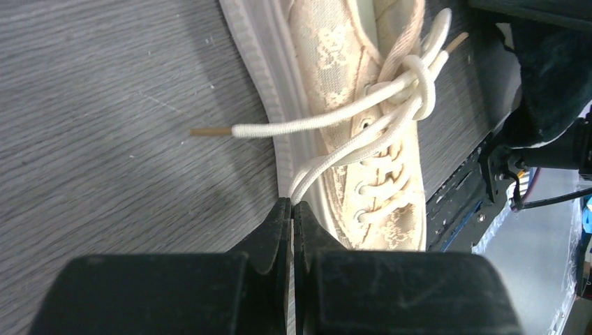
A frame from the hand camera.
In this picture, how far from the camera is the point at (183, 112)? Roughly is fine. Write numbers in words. one hundred forty-nine millimetres
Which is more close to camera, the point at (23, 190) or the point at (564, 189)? the point at (23, 190)
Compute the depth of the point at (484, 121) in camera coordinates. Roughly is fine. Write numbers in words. three hundred fifty millimetres
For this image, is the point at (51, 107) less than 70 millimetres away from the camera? no
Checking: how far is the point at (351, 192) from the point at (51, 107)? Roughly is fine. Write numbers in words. one hundred thirty-four millimetres
